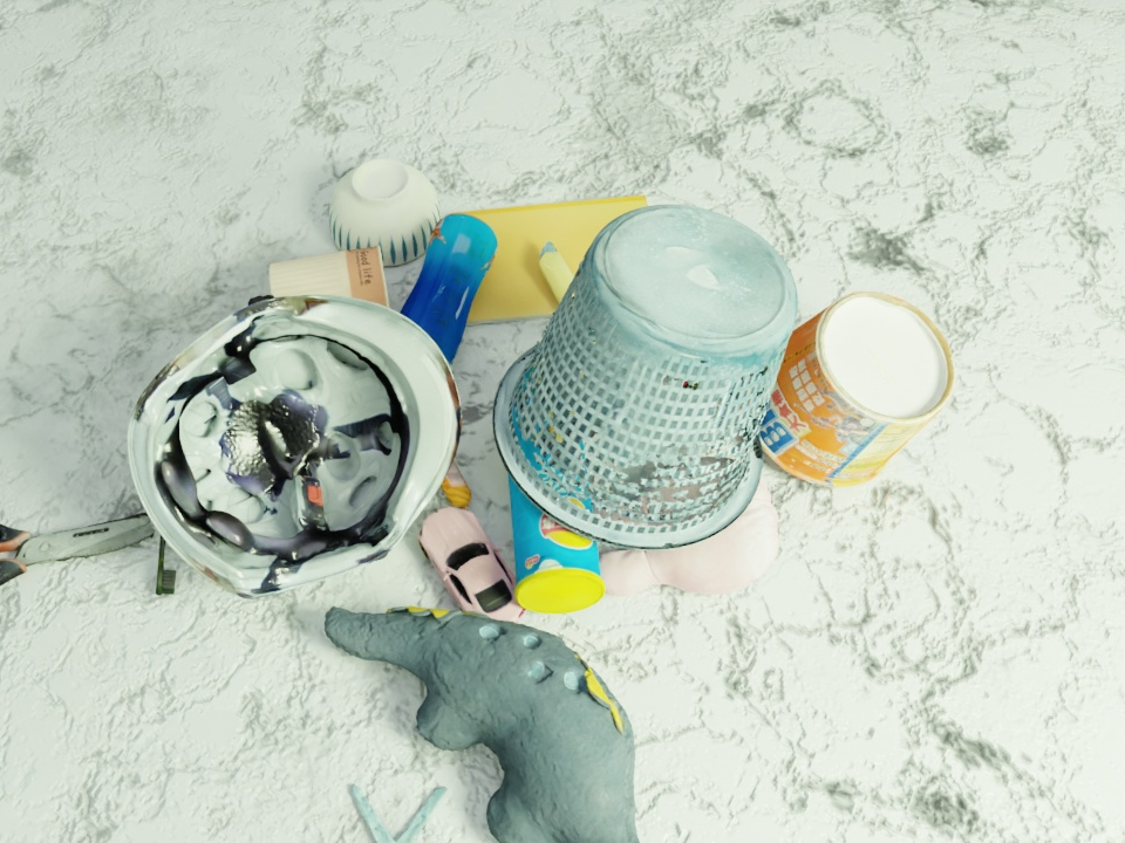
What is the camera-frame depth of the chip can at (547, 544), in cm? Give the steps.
Edge pixels: (515, 481), (523, 608)
Real size across the view ≈ 10.7 cm
Size in the image = √((523 − 515)² + (608 − 481)²) = 127 px
Focal length ≈ 1080 px
Depth = focal length × real size / size in the image = 1080 × 10.7 / 127 = 91.0 cm
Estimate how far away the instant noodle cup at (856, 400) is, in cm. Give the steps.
Edge pixels: (774, 463), (924, 313)
Real size across the view ≈ 18.0 cm
Size in the image = √((924 − 774)² + (463 − 313)²) = 212 px
Depth = focal length × real size / size in the image = 1080 × 18.0 / 212 = 91.7 cm
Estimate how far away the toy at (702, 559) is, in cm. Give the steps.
Edge pixels: (606, 593), (777, 513)
Real size across the view ≈ 15.7 cm
Size in the image = √((777 − 606)² + (593 − 513)²) = 189 px
Depth = focal length × real size / size in the image = 1080 × 15.7 / 189 = 89.7 cm
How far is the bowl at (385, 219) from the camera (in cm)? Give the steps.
Edge pixels: (328, 213), (441, 214)
Real size across the view ≈ 11.5 cm
Size in the image = √((441 − 328)² + (214 − 213)²) = 113 px
Depth = focal length × real size / size in the image = 1080 × 11.5 / 113 = 109.9 cm
